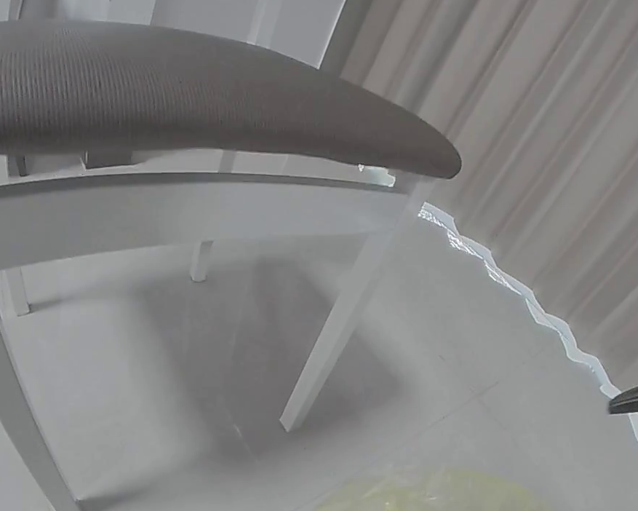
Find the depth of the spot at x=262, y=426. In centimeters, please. 52.2 centimeters
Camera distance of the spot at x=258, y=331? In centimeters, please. 69.3 centimeters
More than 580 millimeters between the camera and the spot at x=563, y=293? yes
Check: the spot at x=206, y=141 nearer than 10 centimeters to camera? no
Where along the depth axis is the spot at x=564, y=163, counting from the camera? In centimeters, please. 123.0 centimeters
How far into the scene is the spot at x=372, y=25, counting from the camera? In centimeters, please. 183.3 centimeters
